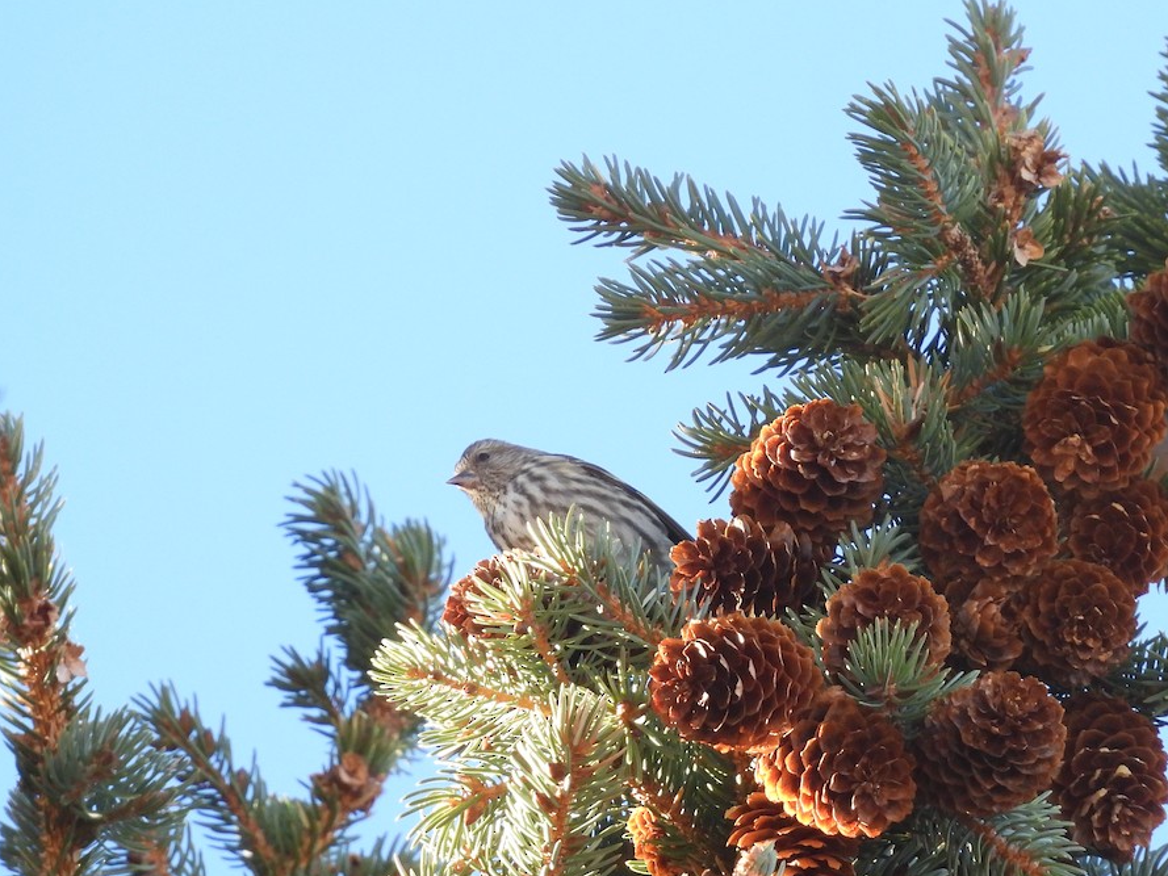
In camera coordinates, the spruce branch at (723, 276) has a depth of 88 centimeters.
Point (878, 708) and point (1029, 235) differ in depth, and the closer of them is point (878, 708).
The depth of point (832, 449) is 78 centimeters.
